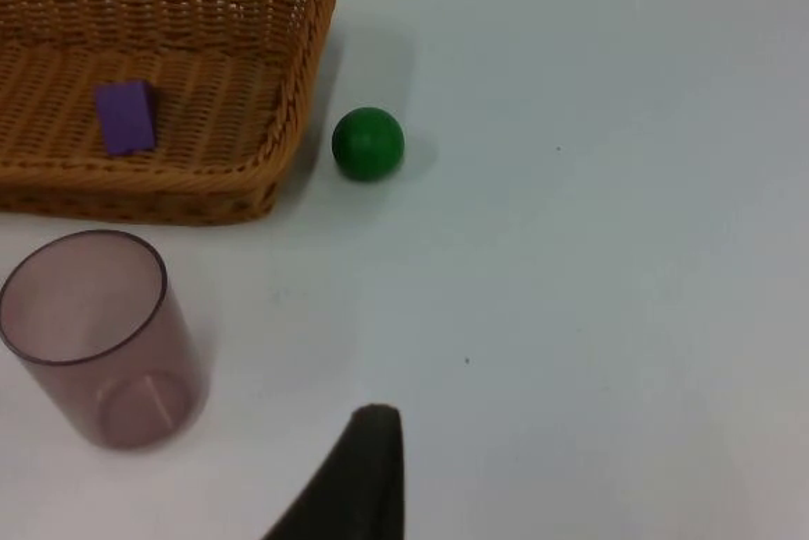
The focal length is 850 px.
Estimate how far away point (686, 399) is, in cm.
43.1
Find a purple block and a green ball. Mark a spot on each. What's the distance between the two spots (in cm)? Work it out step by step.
Purple block: at (126, 117), depth ≈ 51.5 cm
Green ball: at (368, 143), depth ≈ 50.8 cm
Difference across the image ≈ 14.7 cm
Depth difference = 51.5 - 50.8 = 0.7 cm
Distance = √(difference across the image² + depth difference²) = √(14.7² + 0.7²) = 14.7 cm
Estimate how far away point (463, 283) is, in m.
0.48
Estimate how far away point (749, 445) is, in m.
0.41
